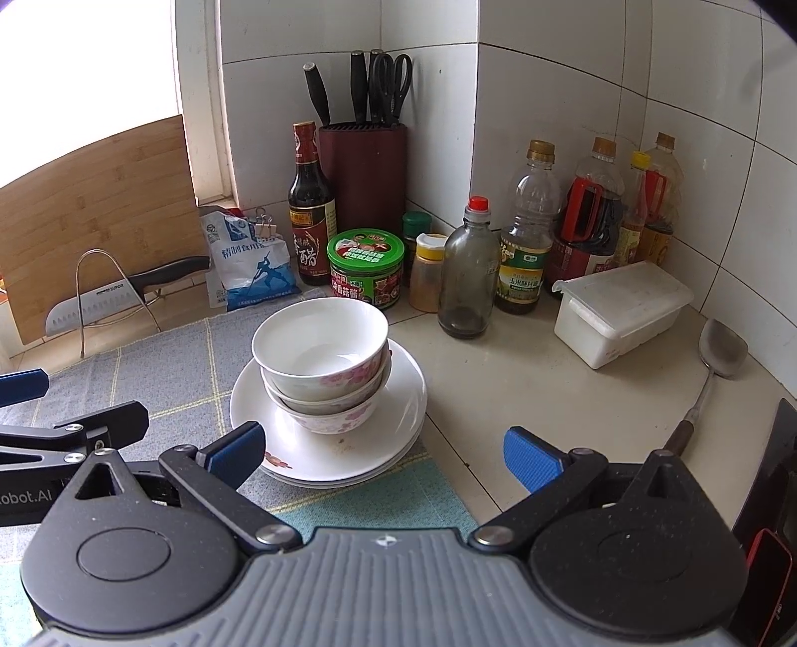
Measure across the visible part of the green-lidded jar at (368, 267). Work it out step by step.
Actual span ≈ 9.3 cm
Edge pixels: (329, 263), (401, 271)
Apparent span = √((401 − 329)² + (271 − 263)²) = 72 px
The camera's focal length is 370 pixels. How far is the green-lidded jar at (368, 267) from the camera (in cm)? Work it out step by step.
Distance from the camera = focal length × actual span ÷ apparent span = 370 × 9.3 ÷ 72 = 47.8 cm
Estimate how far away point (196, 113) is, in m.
0.485
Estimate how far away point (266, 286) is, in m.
0.504
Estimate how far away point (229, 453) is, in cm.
10.5
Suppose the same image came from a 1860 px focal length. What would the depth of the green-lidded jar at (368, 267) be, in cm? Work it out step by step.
Distance from the camera = focal length × actual span ÷ apparent span = 1860 × 9.3 ÷ 72 = 240.2 cm
